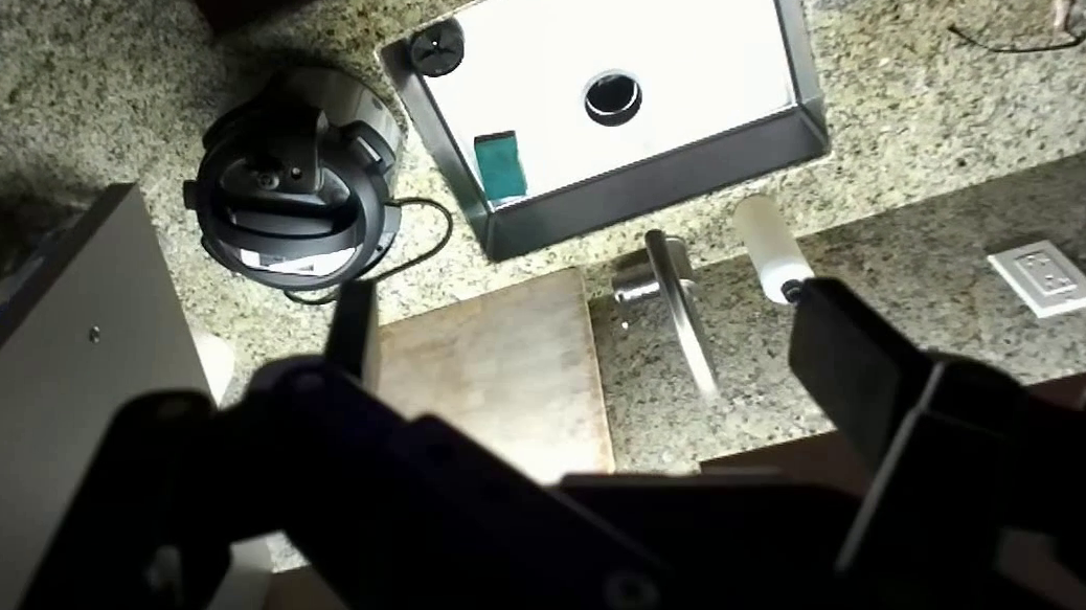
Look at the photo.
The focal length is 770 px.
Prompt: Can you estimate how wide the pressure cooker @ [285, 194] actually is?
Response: Approximately 28.1 centimetres

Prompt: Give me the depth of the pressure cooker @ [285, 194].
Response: Approximately 86.0 centimetres

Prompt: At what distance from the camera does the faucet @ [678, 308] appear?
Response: Approximately 83.4 centimetres

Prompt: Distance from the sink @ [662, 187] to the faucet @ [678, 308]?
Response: Approximately 39.9 centimetres

